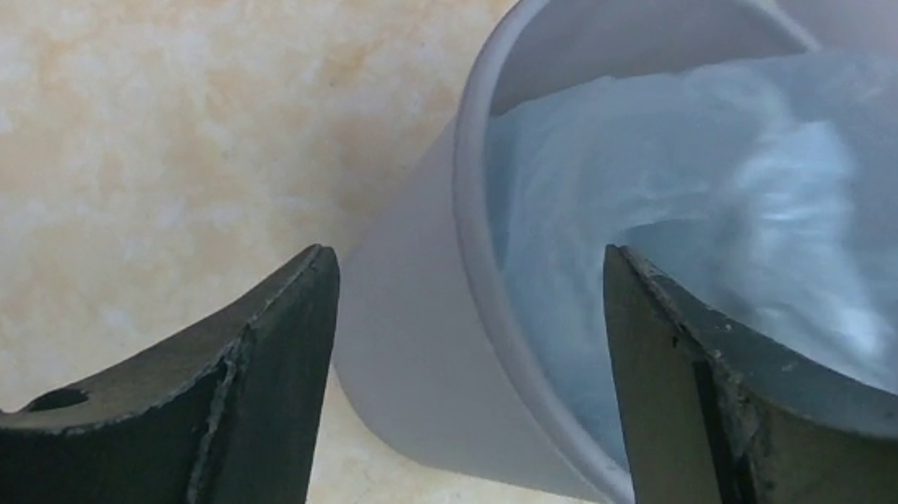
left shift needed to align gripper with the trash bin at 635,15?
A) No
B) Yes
A
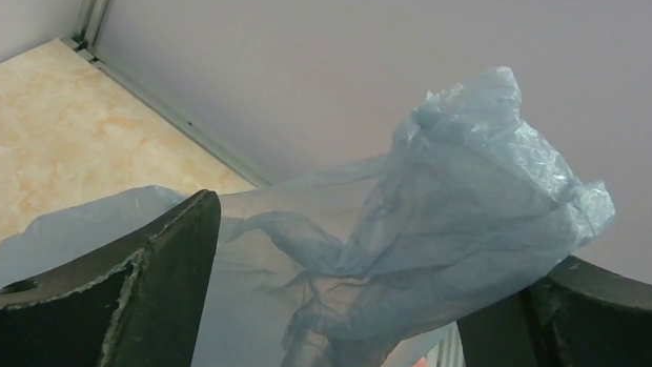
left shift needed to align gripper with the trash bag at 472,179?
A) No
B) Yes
A
